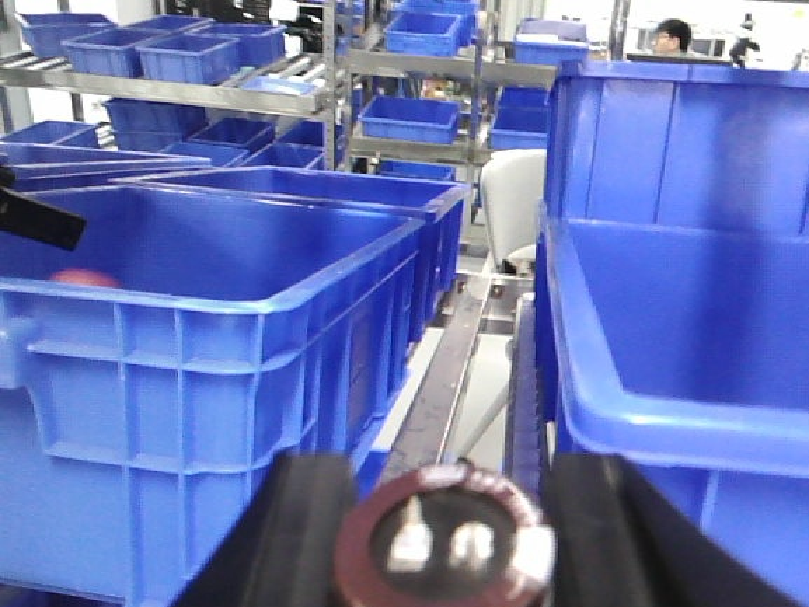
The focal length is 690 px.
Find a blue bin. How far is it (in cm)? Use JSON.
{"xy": [247, 342], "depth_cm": 30.8}
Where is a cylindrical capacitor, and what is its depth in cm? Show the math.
Pixel: (443, 561)
Edges: (335, 568), (551, 568)
Size in the image = 551 - 335 = 216 px
Real size ≈ 2.6 cm
Distance from the camera = focal length * real size / size in the image = 690 * 2.6 / 216 = 8.3 cm
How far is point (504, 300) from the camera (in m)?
1.175
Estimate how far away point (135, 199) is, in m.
0.709
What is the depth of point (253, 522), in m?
0.093
